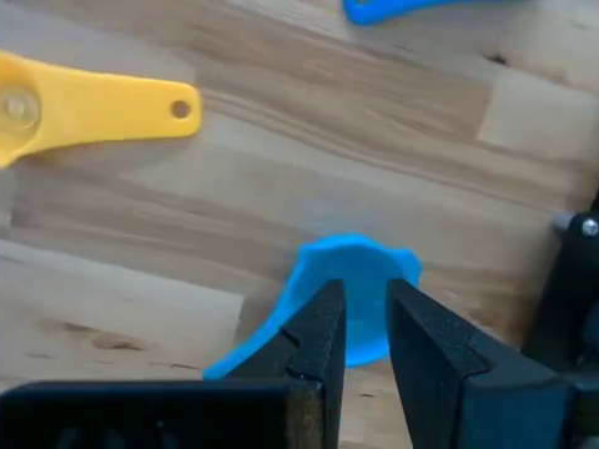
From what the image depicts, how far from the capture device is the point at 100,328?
0.266m

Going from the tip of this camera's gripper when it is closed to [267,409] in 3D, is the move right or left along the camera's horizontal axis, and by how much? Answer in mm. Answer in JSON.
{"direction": "left", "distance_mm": 22}

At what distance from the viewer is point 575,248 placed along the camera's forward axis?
0.736ft

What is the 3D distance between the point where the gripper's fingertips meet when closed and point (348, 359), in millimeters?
128

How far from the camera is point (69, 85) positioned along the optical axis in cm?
21.8

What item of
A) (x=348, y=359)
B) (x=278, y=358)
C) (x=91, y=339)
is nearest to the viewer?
(x=278, y=358)

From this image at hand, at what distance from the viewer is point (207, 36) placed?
0.232 m

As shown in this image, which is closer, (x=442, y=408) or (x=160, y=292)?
(x=442, y=408)

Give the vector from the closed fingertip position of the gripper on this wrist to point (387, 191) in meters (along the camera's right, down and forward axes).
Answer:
(0.036, -0.039, 0.139)

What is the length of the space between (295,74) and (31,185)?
16.8 cm

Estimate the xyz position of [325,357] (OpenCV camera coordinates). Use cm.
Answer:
(0.4, 2.1, 6.3)

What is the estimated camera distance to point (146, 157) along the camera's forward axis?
0.245m

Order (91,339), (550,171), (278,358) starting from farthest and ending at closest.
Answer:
(91,339), (550,171), (278,358)

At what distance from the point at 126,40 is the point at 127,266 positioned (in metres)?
0.132

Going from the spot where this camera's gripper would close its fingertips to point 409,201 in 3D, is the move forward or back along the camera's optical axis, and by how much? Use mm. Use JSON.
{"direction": "forward", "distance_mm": 140}

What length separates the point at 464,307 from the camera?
0.262 metres

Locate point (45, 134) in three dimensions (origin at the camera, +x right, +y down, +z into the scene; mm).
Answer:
(-133, -48, 222)

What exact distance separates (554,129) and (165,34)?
0.781 feet

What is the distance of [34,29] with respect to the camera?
0.233m

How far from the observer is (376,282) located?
0.218 meters

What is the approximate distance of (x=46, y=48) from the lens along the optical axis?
234 millimetres

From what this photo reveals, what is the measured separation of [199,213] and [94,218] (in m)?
0.063

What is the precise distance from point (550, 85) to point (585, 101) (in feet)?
0.083

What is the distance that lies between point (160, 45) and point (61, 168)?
9.3 cm

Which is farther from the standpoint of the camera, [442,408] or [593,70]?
[593,70]

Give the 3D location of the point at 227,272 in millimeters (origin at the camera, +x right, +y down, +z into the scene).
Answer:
(-44, 30, 258)

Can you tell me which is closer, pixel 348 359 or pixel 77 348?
pixel 348 359
